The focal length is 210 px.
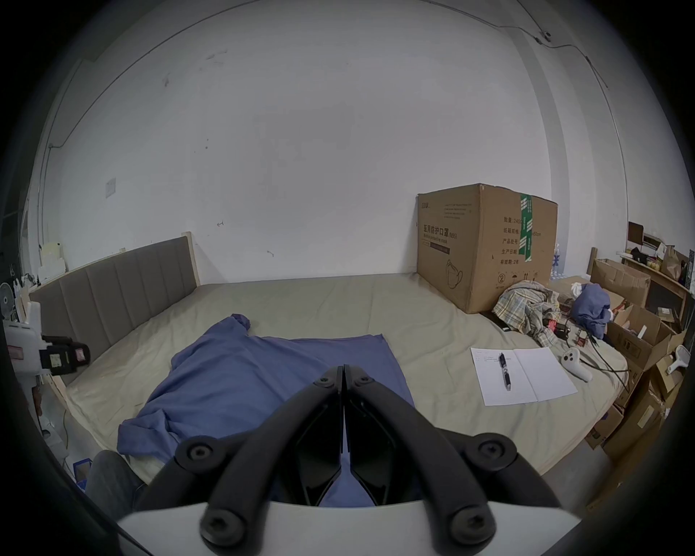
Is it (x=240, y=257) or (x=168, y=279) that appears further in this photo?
(x=240, y=257)

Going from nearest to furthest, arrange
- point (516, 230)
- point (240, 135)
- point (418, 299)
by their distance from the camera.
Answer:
1. point (516, 230)
2. point (418, 299)
3. point (240, 135)

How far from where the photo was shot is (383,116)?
0.971 metres

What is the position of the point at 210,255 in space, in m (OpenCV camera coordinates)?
(-0.921, -0.154, 1.189)

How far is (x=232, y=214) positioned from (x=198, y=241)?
0.333 meters

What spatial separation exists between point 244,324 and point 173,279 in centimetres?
74.7

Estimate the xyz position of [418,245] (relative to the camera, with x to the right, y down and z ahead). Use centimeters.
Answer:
(44.2, -20.3, 121.2)

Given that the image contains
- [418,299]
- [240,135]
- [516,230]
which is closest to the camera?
[516,230]

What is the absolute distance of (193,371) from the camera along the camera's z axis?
42.3 cm

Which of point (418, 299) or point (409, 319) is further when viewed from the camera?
point (418, 299)

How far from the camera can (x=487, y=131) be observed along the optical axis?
96.3cm

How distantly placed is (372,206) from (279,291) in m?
0.709

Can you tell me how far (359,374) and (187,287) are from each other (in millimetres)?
1414

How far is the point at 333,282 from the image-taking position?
1.131 m

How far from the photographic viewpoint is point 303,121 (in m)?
0.970

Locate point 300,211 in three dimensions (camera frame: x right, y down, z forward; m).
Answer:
(-0.271, -0.391, 1.143)

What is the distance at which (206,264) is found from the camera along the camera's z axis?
1206mm

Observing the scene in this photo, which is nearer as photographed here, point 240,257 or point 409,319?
point 409,319

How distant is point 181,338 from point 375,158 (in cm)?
129.5

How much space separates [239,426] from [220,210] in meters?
1.237

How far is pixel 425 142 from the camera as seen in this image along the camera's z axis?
102.3 cm

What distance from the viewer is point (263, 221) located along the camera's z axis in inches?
45.18

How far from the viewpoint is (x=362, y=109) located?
956 mm
